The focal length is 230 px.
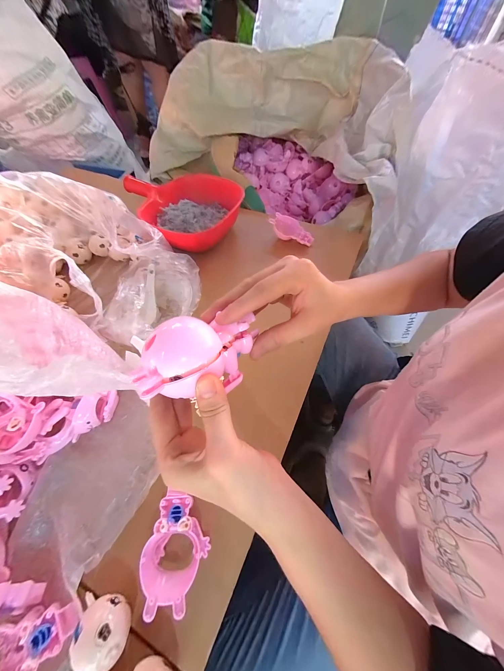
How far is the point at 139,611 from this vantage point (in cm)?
24.9

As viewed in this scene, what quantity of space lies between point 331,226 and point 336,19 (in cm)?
111.9

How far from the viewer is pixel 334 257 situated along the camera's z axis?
51.2cm

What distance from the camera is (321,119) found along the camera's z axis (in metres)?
0.66

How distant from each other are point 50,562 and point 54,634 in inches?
2.60

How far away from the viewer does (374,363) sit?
44.0cm

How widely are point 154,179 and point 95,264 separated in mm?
336

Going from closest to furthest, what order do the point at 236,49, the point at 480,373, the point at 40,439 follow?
the point at 480,373 < the point at 40,439 < the point at 236,49

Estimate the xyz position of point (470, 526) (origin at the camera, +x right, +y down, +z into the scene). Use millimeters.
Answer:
(125, 110, 131)

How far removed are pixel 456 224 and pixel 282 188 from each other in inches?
18.89

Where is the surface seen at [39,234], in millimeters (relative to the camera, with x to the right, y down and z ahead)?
(-366, -175, 395)

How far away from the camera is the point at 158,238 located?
422 mm

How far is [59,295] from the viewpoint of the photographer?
0.45 metres

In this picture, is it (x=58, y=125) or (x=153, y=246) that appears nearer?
(x=153, y=246)

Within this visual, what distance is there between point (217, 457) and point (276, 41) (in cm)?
164.8

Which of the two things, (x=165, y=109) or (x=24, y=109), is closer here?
(x=165, y=109)

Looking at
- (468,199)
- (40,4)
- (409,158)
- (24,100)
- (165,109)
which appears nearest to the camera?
(468,199)

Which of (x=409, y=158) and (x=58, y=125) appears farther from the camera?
(x=58, y=125)

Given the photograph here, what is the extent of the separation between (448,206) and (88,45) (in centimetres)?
242.1

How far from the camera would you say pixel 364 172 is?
0.52 metres

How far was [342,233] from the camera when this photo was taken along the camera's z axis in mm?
522

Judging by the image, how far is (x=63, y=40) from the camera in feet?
4.83

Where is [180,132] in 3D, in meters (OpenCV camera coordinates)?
(-0.200, -0.573, 0.643)
